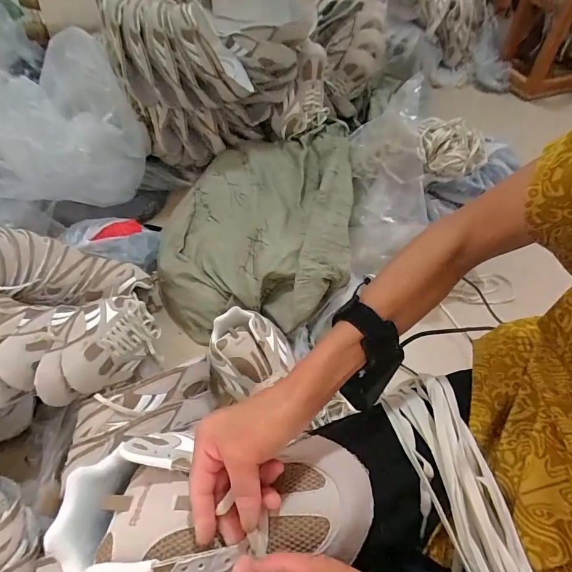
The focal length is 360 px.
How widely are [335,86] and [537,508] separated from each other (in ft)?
4.158

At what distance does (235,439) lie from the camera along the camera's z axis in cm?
24.6

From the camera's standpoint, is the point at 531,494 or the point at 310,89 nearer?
the point at 531,494

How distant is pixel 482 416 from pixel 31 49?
68.97 inches

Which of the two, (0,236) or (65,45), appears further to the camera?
(65,45)

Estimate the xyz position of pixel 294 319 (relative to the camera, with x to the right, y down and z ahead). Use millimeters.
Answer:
(19, 70, 754)

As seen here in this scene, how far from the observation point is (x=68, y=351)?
0.621 meters

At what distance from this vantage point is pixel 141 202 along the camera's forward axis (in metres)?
1.067

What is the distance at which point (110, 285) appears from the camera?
0.778 metres

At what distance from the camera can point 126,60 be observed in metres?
0.856

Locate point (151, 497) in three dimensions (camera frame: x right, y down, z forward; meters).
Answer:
(-0.107, 0.168, 0.287)

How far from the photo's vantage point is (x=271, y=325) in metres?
0.739

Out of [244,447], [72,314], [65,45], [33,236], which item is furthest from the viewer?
[65,45]

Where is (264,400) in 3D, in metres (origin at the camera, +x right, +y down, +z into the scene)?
(-0.016, 0.084, 0.264)

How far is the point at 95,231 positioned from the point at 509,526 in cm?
98.9

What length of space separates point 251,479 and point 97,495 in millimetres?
166

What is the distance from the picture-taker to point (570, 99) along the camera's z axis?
4.437ft

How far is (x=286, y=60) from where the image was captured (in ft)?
2.944

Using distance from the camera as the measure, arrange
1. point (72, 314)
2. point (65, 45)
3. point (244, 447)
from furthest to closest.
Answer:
point (65, 45) > point (72, 314) > point (244, 447)

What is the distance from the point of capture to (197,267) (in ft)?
2.770

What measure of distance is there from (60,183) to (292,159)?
61.1cm

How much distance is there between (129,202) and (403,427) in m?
0.982

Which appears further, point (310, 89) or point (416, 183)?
point (310, 89)
